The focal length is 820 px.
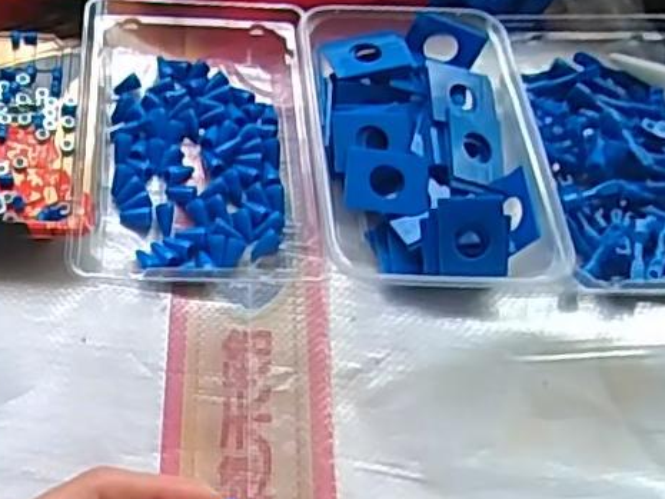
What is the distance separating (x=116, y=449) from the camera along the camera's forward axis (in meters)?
0.347

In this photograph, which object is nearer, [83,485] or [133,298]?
[83,485]

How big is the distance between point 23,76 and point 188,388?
0.198 m

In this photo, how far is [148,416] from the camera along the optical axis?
35.8cm

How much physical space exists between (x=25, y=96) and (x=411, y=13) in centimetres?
21.9

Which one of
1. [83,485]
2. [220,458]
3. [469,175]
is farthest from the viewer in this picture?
[469,175]

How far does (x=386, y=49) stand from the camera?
45.9 centimetres

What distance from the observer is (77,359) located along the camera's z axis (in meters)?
0.363

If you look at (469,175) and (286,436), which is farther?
(469,175)

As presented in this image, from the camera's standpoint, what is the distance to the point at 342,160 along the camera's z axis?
1.374 ft

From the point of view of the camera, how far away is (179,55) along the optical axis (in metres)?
0.468

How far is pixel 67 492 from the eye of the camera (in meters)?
0.282

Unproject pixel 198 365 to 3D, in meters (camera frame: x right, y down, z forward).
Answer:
(-0.062, 0.052, 0.374)

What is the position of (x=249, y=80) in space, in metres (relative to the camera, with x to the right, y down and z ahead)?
(-0.048, -0.096, 0.461)

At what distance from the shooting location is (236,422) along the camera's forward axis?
0.366m

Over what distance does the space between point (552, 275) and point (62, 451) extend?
0.236 m

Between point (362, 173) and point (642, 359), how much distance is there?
0.155 m

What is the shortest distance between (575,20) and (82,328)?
1.154ft

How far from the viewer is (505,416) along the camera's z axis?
398 millimetres

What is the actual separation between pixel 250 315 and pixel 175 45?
177 millimetres

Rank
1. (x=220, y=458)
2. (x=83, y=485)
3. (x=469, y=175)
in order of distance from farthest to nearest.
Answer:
(x=469, y=175) > (x=220, y=458) > (x=83, y=485)

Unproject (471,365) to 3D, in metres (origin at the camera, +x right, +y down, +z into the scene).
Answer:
(0.061, 0.052, 0.406)
